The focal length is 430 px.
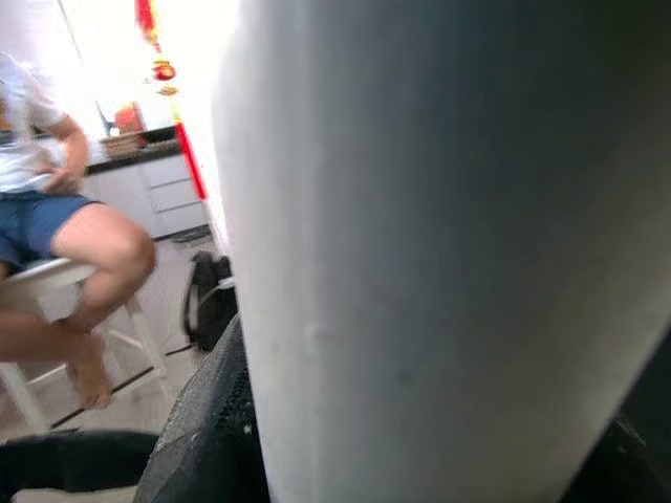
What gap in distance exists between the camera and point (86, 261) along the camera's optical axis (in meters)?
1.016

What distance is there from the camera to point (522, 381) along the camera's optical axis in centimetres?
5.3

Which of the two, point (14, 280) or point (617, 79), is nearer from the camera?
point (617, 79)

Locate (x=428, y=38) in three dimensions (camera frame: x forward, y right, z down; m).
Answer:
(0.041, 0.009, -0.020)

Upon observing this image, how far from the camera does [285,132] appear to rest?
1.86 inches

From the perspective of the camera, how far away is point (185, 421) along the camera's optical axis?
6.1 centimetres

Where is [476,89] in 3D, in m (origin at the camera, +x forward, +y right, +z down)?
(0.041, 0.014, -0.015)

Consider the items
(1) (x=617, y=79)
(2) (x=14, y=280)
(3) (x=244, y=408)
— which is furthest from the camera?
(2) (x=14, y=280)

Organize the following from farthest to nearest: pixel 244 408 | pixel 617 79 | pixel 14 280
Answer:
pixel 14 280, pixel 244 408, pixel 617 79

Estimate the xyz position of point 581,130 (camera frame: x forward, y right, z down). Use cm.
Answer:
(4.1, 2.4, -1.1)

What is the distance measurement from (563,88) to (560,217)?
0.042ft

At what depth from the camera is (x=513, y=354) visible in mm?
51

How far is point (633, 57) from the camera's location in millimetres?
38

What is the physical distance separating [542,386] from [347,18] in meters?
0.049

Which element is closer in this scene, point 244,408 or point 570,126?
point 570,126

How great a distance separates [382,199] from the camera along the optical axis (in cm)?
4.7

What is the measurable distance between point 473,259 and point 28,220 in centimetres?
125.8

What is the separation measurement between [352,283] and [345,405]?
0.019 metres

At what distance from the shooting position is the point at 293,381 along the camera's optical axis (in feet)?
0.193

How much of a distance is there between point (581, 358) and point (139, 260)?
1.103 metres

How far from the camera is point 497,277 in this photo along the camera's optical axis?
0.047m

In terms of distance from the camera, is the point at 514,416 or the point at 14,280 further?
the point at 14,280

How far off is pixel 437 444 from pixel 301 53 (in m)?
0.053
